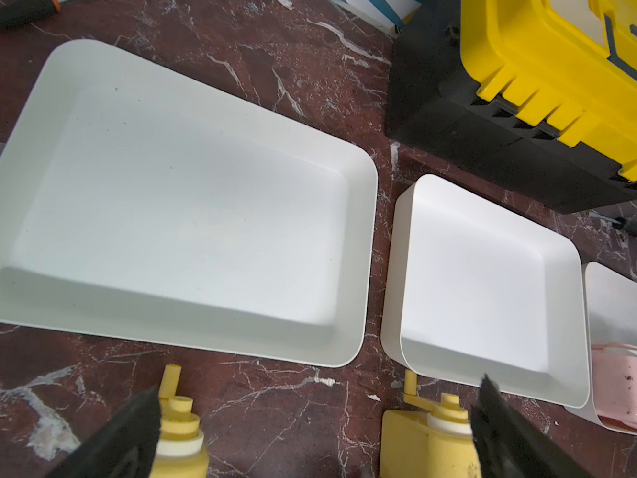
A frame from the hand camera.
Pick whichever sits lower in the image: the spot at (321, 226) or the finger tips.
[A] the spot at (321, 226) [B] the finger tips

[B]

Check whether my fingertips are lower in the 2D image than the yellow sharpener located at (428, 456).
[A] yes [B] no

[B]

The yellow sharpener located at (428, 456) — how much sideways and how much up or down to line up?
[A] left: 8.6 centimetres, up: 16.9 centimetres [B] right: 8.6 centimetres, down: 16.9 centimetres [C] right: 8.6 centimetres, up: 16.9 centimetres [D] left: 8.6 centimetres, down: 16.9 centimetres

[B]

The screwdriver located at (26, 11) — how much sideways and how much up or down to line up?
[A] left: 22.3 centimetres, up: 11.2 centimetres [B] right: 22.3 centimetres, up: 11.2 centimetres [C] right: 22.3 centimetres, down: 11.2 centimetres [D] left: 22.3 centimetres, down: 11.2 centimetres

[A]

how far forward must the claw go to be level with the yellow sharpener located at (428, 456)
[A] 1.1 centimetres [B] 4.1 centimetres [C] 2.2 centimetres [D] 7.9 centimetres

[D]

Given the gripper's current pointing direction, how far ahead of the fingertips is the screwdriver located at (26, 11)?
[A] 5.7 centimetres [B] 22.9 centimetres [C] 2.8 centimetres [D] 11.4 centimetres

[B]

